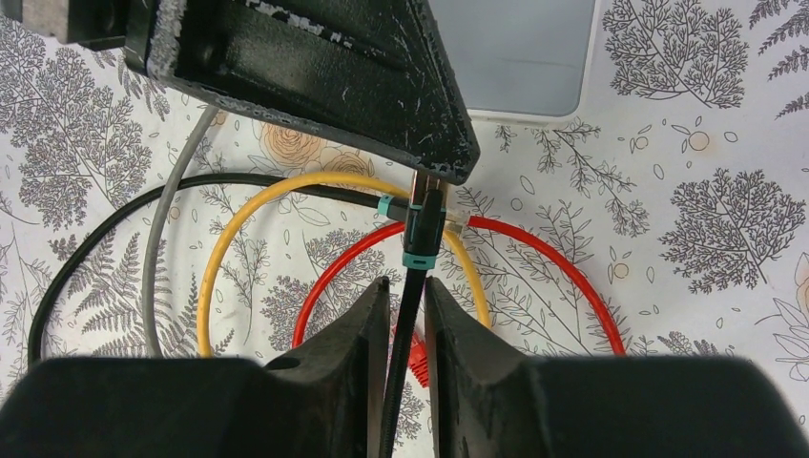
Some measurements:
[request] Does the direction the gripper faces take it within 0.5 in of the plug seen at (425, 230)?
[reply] no
